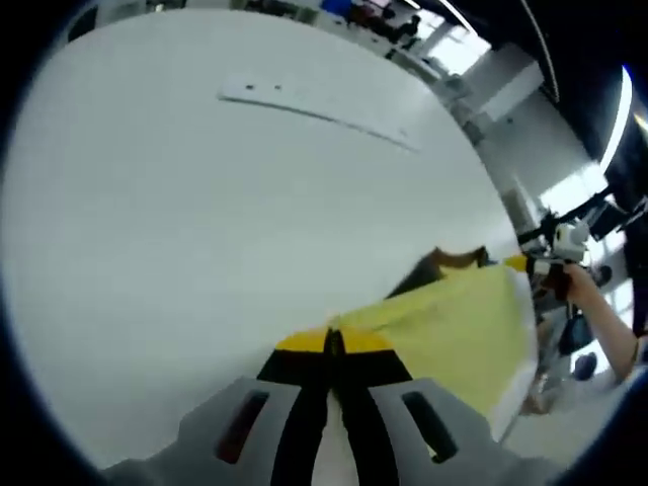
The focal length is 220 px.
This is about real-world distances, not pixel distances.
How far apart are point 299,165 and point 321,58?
325 mm

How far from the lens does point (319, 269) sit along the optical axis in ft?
0.459

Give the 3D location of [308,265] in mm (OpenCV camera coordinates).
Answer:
(-15, 17, 138)

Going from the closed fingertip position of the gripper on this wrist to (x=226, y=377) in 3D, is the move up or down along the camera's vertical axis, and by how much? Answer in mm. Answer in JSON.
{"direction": "down", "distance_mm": 23}

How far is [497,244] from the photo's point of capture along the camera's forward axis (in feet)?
1.128

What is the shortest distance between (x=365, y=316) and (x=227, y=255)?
3.67 inches

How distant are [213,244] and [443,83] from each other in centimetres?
229.0

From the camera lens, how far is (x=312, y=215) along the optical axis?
0.155 m

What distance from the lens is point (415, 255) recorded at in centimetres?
19.3

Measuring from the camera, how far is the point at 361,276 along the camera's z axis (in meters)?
0.154

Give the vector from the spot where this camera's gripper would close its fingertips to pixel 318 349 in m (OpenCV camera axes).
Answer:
(-0.004, 0.000, -0.036)

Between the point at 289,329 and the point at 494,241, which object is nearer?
the point at 289,329

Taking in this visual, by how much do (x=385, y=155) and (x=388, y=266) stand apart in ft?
0.465

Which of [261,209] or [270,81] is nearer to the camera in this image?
[261,209]

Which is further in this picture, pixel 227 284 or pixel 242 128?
pixel 242 128

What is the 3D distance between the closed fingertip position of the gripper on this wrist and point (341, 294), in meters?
0.023

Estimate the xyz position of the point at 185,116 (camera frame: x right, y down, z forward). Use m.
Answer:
(-0.126, -0.105, 0.131)

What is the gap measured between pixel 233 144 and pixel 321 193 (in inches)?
3.24

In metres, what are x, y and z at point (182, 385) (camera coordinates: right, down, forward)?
(-0.079, 0.077, 0.072)

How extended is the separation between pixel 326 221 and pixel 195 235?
91 mm

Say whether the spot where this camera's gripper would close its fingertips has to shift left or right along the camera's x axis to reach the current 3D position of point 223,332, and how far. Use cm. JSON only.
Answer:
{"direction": "left", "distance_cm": 5.6}

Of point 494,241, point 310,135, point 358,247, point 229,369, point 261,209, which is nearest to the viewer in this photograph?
point 229,369

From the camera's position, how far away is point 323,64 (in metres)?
0.295

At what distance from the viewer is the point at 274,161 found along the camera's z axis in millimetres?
158

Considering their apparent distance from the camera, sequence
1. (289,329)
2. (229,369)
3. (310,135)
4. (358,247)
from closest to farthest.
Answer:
(229,369)
(289,329)
(358,247)
(310,135)

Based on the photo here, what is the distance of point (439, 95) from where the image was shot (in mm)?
1543

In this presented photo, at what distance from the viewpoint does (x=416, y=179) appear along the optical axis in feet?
0.830
